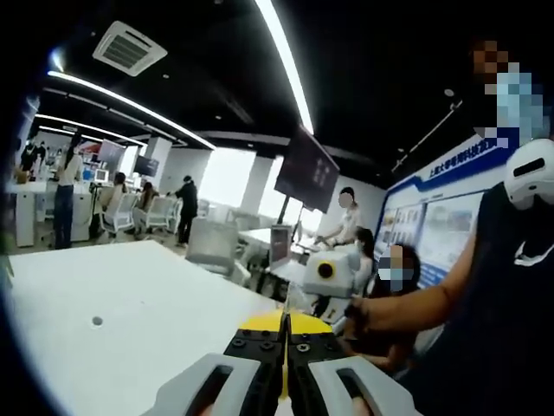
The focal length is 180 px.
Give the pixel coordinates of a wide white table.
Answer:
(130,338)

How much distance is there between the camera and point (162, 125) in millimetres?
3778

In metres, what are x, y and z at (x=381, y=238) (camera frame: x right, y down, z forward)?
(2.020, 0.259, 3.541)

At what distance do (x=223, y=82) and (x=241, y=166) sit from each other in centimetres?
294.3

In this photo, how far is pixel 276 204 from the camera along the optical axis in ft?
15.840

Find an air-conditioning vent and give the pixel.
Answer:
(128, 48)

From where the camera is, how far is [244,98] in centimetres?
262.3

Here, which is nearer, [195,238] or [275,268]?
[275,268]

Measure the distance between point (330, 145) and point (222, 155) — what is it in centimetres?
333.1

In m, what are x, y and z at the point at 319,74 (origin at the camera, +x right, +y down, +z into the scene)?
(0.412, -1.889, 1.658)

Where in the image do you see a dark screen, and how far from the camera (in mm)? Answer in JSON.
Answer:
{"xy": [306, 170], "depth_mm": 929}

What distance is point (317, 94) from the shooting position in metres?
2.115

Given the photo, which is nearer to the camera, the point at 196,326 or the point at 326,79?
the point at 196,326

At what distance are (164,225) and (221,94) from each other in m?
2.540

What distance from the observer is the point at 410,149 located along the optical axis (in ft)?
7.746

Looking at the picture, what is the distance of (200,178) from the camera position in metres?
5.169

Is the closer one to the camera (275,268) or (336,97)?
(275,268)

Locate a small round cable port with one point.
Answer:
[97, 321]

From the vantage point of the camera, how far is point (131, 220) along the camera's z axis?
1.999 metres

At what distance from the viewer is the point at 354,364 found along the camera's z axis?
0.052m

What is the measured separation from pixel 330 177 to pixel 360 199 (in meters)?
3.505
